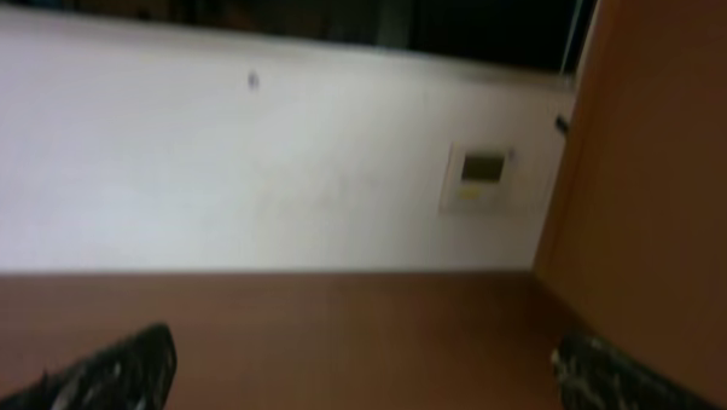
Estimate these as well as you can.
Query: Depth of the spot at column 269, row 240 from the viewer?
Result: It's 71.2 centimetres away.
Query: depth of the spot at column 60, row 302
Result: That's 58.8 centimetres.
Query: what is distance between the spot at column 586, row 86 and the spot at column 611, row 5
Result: Looks like 13.9 centimetres.
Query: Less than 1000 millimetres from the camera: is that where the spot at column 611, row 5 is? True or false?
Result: true
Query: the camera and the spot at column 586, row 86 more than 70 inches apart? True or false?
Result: false
